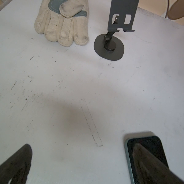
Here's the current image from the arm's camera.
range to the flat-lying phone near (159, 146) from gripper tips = 183 millimeters
